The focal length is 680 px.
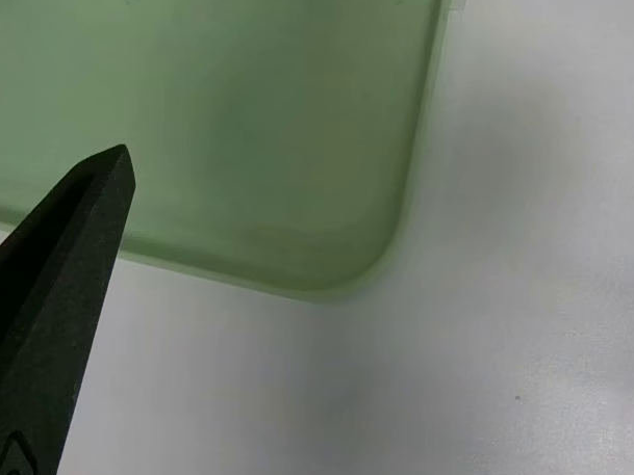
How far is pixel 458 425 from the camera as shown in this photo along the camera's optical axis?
236 millimetres

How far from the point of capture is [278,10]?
247 mm

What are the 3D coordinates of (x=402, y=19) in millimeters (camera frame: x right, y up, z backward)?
(31, 78, -236)

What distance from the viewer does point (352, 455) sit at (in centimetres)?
24.5

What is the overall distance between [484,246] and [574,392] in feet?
0.19

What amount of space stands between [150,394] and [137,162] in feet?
0.29

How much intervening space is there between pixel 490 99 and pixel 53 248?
174 millimetres

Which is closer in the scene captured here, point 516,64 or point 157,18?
point 516,64

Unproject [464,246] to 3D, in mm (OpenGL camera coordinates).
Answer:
(52, -3, -234)

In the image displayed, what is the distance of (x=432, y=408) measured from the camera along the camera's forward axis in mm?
238

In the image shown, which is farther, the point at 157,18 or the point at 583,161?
the point at 157,18

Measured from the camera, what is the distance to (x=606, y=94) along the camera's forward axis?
22.3 centimetres

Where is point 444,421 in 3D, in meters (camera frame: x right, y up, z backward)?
(0.044, -0.064, -0.237)

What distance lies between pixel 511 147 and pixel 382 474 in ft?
0.41

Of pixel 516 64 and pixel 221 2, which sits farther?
pixel 221 2

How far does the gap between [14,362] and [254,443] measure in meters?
0.19

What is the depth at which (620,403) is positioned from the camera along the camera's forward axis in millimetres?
223

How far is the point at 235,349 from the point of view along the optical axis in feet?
0.83

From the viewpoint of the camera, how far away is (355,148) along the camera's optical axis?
0.792 ft

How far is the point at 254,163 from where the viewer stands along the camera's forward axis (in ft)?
0.82

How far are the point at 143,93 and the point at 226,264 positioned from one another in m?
0.07
